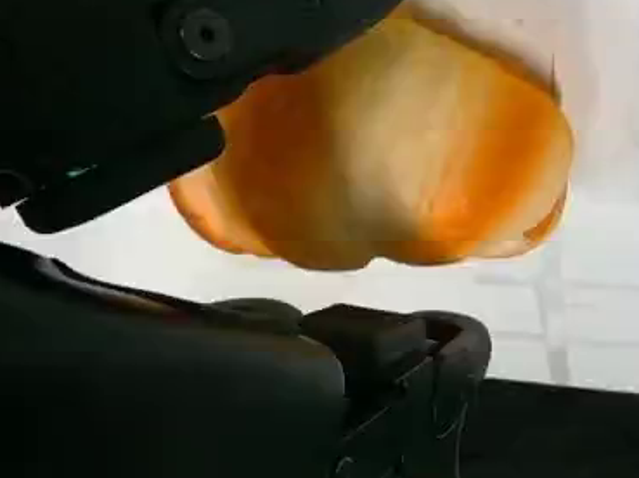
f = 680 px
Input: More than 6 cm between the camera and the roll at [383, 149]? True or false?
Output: true
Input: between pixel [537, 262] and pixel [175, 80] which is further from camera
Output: pixel [537, 262]
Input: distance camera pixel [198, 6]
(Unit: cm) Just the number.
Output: 8
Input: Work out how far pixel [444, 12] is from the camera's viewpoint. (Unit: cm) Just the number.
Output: 14
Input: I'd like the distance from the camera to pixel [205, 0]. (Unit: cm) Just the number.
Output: 8
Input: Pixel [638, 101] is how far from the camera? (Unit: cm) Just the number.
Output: 16
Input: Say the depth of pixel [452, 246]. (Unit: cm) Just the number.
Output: 15
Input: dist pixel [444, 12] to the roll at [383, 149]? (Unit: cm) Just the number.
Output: 3
